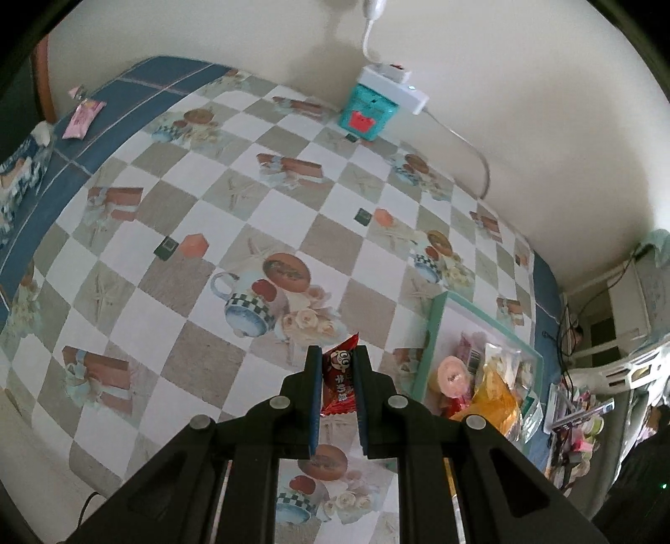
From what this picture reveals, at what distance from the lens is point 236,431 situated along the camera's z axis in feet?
0.222

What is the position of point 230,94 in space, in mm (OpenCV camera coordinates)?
(-183, -342, 332)

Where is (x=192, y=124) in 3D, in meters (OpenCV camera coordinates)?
(-0.212, -0.244, 0.285)

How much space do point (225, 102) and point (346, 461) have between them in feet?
1.767

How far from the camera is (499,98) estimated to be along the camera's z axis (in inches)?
11.24

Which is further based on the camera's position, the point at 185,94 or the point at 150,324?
the point at 185,94

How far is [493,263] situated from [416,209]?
0.624 feet

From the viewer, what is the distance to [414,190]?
1.297 ft

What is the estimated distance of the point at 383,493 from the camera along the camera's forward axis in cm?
21.6

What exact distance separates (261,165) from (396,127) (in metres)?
0.290

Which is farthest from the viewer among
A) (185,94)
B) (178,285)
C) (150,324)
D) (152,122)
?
(185,94)

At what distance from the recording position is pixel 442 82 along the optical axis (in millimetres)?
307

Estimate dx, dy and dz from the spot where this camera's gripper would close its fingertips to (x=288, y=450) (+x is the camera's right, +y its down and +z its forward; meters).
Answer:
(-0.013, 0.013, -0.066)

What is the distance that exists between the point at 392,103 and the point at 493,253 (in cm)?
33.1

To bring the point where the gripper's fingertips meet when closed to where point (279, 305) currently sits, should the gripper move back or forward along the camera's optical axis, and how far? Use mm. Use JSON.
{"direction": "forward", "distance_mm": 122}

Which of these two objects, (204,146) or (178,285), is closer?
(178,285)

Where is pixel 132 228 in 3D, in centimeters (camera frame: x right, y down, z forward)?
(-22.2, -6.5, 21.5)

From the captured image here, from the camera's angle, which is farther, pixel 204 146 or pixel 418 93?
pixel 418 93

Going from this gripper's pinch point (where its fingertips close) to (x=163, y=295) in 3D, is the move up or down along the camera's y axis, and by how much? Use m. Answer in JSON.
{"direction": "up", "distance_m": 0.027}

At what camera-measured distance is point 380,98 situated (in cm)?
32.7

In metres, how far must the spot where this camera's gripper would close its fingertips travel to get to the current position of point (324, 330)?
0.131

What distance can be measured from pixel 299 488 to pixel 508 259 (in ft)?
1.772

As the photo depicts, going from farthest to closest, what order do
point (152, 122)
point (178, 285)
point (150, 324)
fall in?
point (152, 122) > point (178, 285) > point (150, 324)

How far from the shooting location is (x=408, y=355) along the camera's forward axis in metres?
0.287

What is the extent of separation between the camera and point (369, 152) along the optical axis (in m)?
0.391

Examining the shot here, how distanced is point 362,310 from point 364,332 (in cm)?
2.5

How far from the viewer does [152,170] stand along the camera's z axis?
243 millimetres
